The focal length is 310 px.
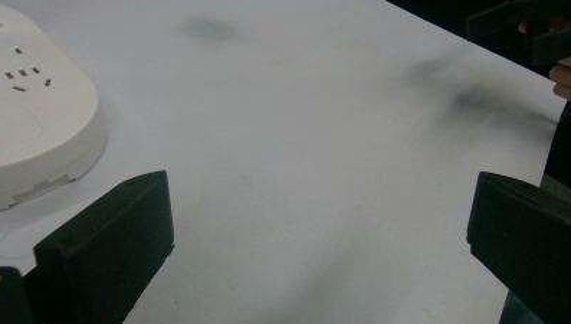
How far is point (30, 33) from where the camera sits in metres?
0.208

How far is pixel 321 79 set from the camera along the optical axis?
1.036 feet

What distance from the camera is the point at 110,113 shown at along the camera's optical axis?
0.710 feet

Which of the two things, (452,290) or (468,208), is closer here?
(452,290)

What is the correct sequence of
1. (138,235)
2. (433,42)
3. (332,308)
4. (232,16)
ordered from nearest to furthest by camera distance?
(138,235), (332,308), (232,16), (433,42)

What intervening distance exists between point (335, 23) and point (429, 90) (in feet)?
0.538

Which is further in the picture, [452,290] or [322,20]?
[322,20]

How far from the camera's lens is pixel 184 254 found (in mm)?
159

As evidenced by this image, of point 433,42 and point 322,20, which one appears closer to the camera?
point 322,20

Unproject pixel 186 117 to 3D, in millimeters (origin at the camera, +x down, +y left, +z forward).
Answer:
(-33, 73, 231)

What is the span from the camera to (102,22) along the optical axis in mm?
296

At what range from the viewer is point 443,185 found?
0.245 m

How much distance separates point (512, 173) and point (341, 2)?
374 millimetres

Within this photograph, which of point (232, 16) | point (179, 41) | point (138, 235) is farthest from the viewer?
point (232, 16)

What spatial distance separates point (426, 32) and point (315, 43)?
0.804 feet

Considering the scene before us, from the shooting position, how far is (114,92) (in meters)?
0.232

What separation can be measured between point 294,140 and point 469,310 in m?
0.155

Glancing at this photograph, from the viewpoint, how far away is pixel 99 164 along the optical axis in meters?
0.185

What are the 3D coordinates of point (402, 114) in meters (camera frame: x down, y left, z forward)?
(-0.047, -0.115, 0.306)

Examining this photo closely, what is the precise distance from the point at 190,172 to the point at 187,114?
2.27 inches

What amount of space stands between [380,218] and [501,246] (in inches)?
5.15

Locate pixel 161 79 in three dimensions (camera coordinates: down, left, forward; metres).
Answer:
(-0.067, 0.101, 0.255)

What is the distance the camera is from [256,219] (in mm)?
184
